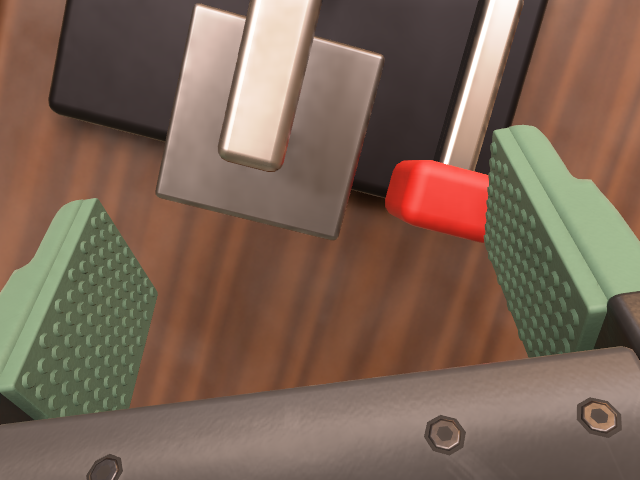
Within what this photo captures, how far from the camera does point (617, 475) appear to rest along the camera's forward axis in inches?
2.11

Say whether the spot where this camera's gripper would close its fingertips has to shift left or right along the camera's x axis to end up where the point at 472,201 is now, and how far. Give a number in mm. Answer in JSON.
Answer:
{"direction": "right", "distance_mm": 48}

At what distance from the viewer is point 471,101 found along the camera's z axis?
0.152 metres

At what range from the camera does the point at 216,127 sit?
0.153 meters

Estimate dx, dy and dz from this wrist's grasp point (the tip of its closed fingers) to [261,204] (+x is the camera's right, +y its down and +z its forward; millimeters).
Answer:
(-14, -6, 27)

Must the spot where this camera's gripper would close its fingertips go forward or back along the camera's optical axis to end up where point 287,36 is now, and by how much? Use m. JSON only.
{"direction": "back", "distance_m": 0.018}

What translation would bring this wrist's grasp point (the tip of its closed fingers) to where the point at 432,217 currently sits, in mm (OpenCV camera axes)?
(37, -2, 13)

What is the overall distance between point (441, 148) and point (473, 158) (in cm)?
1.0

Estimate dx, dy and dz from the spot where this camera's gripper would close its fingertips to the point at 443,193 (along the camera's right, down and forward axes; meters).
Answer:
(0.040, -0.009, 0.012)

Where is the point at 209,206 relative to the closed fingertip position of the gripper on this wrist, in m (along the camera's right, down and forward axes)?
(-0.030, -0.006, 0.026)

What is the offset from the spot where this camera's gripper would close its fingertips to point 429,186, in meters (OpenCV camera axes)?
(0.036, -0.010, 0.012)

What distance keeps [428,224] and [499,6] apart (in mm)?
68

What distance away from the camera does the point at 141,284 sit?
13.9 centimetres

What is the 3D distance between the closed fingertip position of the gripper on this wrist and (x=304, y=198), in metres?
0.028

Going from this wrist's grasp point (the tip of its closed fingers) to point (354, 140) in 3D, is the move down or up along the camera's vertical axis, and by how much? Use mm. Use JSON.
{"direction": "up", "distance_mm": 26}

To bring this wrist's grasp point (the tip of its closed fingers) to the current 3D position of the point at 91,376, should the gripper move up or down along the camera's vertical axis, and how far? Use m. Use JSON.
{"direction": "down", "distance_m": 0.035}

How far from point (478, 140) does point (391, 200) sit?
0.106 ft

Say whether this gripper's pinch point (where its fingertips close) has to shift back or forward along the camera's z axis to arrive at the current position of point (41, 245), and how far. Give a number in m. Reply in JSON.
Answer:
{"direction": "back", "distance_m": 0.019}

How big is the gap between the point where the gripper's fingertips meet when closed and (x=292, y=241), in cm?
13.0

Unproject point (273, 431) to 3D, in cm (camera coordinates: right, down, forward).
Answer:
(-0.6, 2.4, 6.4)
